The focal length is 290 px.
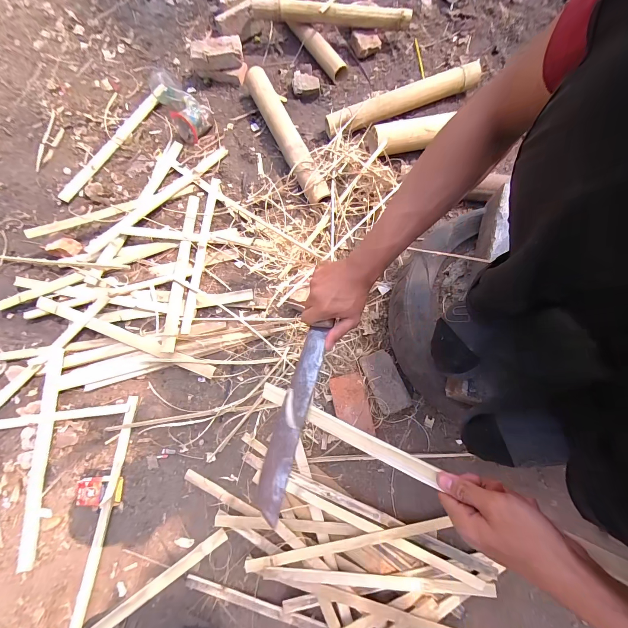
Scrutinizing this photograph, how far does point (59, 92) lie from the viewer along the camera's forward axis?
3.524 ft

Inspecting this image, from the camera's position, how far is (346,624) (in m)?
0.603

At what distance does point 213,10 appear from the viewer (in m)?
1.124

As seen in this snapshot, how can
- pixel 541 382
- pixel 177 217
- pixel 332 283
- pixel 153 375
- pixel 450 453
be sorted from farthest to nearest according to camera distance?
pixel 177 217 > pixel 153 375 > pixel 450 453 > pixel 541 382 > pixel 332 283

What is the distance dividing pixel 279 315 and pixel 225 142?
617 mm

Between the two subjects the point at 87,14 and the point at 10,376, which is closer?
the point at 10,376

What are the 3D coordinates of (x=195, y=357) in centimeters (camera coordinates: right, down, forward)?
(-31.9, 12.0, 78.5)

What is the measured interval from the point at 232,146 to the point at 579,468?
114.4 centimetres

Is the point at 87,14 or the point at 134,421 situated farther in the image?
the point at 87,14

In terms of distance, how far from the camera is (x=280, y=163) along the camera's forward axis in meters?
0.952

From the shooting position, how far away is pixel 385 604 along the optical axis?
60.5 cm

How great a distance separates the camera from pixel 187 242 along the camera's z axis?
34.56 inches

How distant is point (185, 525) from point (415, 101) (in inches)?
56.79

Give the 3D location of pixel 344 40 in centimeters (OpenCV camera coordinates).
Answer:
(11.5, -101.6, 109.3)

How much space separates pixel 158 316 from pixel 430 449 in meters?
0.832

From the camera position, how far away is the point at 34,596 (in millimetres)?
686

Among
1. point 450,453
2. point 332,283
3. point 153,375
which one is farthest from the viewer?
point 153,375

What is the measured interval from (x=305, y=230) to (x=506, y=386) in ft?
2.111

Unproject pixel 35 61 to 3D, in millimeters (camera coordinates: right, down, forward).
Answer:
(-1034, -936, 1125)

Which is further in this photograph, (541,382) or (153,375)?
(153,375)

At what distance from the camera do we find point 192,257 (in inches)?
34.73

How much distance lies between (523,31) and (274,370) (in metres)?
1.662

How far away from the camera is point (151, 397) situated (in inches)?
31.01
